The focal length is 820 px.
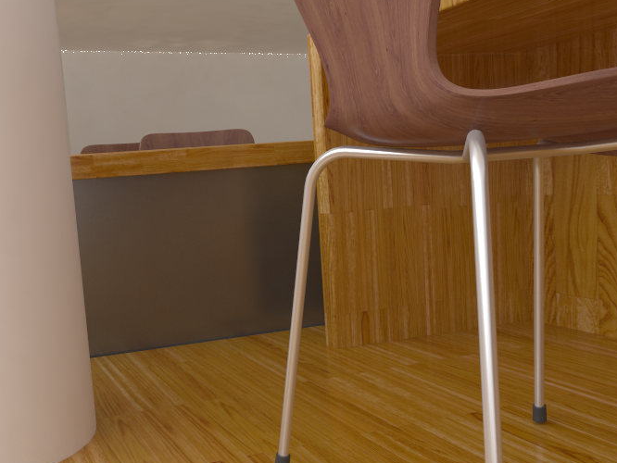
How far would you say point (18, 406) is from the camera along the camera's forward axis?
97 cm

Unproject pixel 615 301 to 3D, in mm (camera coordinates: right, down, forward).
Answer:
(558, 129, 1541)

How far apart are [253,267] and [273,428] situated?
0.69 meters

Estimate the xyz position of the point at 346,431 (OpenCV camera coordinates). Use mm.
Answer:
(50, 266, 1088)

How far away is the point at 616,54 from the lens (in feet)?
4.91

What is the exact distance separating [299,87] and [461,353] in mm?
12346

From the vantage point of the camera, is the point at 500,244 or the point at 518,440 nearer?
the point at 518,440

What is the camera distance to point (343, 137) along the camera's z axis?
61.8 inches

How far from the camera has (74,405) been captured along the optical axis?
41.6 inches

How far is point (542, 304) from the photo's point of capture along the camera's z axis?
3.39 ft

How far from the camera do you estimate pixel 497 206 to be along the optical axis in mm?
1717

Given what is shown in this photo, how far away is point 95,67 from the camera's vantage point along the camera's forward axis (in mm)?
12223

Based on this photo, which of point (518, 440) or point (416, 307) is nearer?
point (518, 440)

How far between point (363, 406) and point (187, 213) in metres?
0.68

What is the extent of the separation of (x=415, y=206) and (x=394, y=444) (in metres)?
0.70

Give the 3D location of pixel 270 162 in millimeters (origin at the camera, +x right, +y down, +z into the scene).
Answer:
(-83, -148, 1771)

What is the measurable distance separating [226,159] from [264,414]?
0.70 metres

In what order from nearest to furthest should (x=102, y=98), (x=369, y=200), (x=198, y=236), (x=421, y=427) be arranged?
(x=421, y=427), (x=369, y=200), (x=198, y=236), (x=102, y=98)

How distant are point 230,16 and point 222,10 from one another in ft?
1.02

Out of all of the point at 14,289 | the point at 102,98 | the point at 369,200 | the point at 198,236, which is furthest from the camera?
the point at 102,98

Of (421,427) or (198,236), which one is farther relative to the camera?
(198,236)

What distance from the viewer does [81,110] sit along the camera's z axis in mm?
12168

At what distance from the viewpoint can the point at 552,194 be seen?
1.67m
